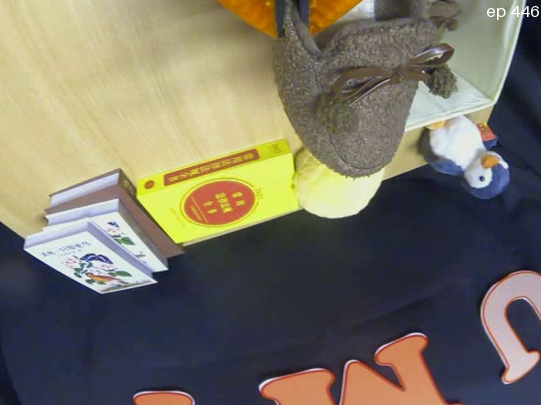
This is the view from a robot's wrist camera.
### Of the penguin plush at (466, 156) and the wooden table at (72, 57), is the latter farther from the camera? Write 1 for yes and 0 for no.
0

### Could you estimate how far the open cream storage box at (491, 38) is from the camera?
roughly 25.8 cm

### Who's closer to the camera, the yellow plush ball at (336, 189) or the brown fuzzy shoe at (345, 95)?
the brown fuzzy shoe

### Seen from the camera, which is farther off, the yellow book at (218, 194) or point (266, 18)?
the yellow book at (218, 194)

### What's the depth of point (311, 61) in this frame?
roughly 13.0 cm

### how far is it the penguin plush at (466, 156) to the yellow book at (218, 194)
roughly 48.6 cm

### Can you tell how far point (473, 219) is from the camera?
roughly 73.9 cm

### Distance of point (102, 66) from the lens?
roughly 30.9 cm

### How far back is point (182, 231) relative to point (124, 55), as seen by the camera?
roughly 29.5 cm

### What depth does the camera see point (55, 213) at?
roughly 45.8 cm

